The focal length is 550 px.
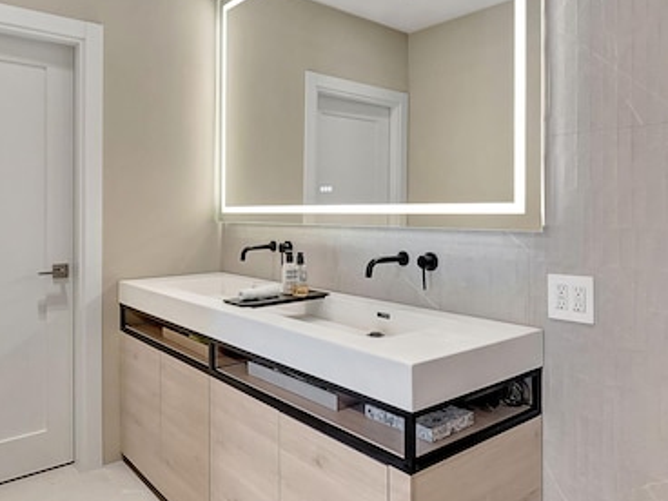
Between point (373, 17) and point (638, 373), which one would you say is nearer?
point (638, 373)

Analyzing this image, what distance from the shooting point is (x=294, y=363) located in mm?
1558

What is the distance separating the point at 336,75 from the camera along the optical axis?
7.58 ft

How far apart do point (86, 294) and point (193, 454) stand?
1012mm

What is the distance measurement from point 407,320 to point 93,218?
1639 millimetres

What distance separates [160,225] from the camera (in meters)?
2.83

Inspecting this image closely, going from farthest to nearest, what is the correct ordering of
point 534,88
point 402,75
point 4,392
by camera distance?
1. point 4,392
2. point 402,75
3. point 534,88

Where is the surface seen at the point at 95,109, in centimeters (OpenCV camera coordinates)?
(-115, -68, 257)

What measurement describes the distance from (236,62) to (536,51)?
68.0 inches

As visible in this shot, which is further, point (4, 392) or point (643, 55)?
point (4, 392)

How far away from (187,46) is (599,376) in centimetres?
249

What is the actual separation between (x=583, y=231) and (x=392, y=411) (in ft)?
2.42

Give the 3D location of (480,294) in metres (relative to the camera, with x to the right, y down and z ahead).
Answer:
(0.46, 0.14, 1.77)

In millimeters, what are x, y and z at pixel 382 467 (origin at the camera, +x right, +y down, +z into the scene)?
(112, 513, 1302)

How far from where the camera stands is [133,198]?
2718mm

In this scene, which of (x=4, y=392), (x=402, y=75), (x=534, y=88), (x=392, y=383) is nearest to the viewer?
(x=392, y=383)

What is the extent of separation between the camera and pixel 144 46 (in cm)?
273

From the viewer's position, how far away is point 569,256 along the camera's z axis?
1560mm

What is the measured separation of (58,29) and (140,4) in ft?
1.45

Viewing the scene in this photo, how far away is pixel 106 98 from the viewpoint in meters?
2.61

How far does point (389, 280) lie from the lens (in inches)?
81.5

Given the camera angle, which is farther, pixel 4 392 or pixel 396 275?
pixel 4 392

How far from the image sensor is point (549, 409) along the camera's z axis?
5.25 ft
